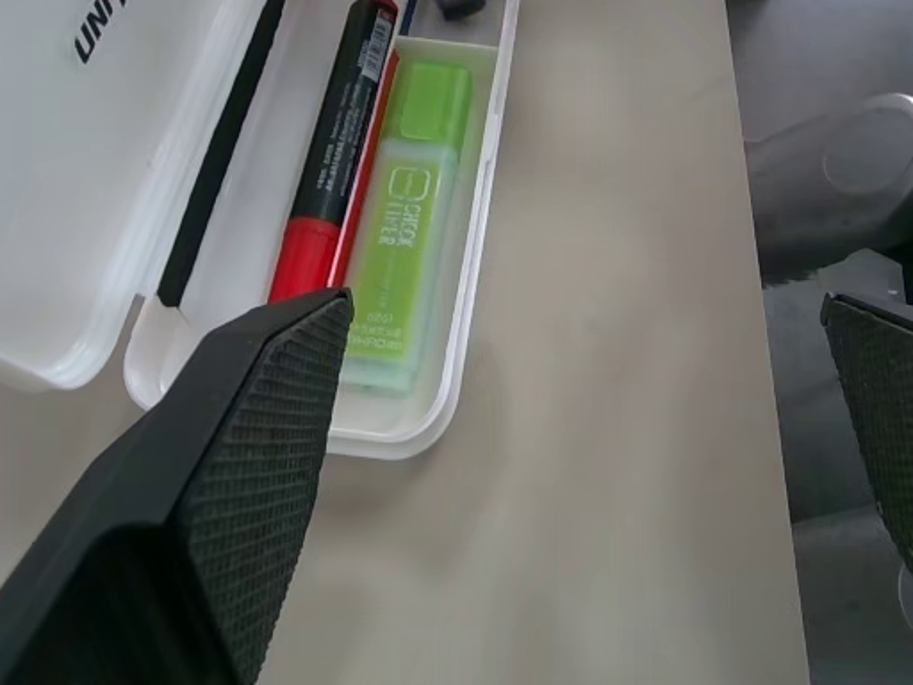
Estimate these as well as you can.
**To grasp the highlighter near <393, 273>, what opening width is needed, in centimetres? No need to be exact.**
I'd estimate 3 centimetres.

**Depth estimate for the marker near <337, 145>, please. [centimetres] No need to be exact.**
Around 22 centimetres.

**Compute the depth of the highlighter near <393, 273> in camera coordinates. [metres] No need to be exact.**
The camera is 0.21 metres from the highlighter near <393, 273>.

